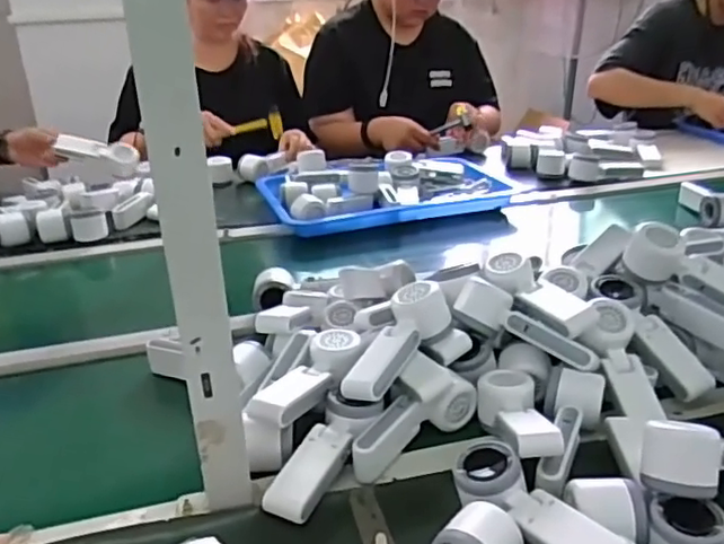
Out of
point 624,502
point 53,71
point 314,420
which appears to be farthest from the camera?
point 53,71

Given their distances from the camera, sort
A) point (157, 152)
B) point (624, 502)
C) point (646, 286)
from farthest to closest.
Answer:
point (646, 286) > point (624, 502) > point (157, 152)

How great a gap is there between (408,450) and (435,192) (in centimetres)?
77.1

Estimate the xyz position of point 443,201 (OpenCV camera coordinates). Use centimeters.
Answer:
(15.8, -13.6, 133.4)

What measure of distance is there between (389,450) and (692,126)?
155.2cm

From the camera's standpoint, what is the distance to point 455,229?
1.325 m

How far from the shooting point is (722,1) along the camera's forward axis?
1800 mm

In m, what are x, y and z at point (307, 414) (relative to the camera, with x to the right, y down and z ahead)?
(-0.055, 0.143, 0.690)

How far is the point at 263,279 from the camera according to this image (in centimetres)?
96.2

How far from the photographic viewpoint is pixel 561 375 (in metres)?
0.709

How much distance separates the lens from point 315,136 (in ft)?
6.209

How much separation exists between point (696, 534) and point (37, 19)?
2335 millimetres

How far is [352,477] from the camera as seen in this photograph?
0.654 m

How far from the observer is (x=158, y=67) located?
463 mm

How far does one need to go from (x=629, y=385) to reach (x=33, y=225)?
1.023 meters

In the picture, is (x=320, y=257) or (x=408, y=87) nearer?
(x=320, y=257)

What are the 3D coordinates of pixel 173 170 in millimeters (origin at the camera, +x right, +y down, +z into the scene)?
(-133, -71, 486)

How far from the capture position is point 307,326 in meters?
0.848

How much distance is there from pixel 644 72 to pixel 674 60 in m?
0.082

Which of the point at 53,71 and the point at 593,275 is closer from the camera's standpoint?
the point at 593,275

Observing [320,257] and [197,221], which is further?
[320,257]

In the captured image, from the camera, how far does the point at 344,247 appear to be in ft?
4.096

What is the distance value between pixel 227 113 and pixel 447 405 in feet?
4.189
